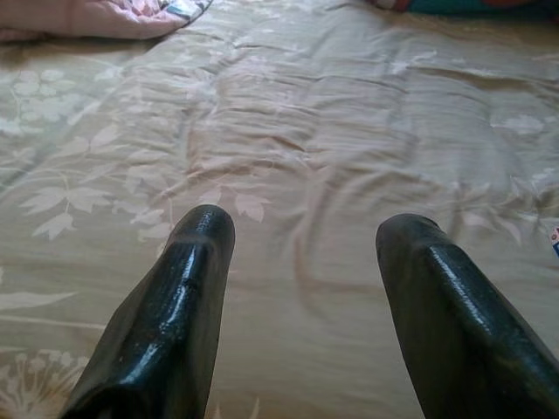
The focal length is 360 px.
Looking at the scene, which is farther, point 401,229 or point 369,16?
point 369,16

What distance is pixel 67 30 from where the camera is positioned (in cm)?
52.3

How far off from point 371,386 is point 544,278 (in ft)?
0.677

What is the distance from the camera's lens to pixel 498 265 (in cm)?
32.8

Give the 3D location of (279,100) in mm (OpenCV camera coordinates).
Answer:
(-1, -157, 499)

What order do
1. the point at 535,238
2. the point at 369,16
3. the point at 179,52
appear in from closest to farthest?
the point at 535,238, the point at 179,52, the point at 369,16

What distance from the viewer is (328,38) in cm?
66.5

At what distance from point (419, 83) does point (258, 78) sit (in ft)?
0.887

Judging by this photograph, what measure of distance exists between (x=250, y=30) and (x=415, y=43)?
33.0cm

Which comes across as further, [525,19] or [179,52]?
[525,19]

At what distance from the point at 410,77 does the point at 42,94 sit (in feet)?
1.811

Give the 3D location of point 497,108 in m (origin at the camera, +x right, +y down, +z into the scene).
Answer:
(0.348, -0.162, 0.550)

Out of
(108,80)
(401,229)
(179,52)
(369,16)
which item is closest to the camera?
(401,229)

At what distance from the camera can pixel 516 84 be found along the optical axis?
23.76 inches

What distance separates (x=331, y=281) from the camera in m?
0.302

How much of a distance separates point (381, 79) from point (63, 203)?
1.618ft

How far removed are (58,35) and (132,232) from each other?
410mm

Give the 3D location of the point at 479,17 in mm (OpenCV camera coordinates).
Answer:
(471, -453, 809)

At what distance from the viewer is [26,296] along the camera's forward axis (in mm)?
268

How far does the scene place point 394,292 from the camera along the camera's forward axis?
0.093 meters

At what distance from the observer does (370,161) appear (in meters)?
0.420

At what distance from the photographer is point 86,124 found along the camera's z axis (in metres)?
0.416

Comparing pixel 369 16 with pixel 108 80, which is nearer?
pixel 108 80
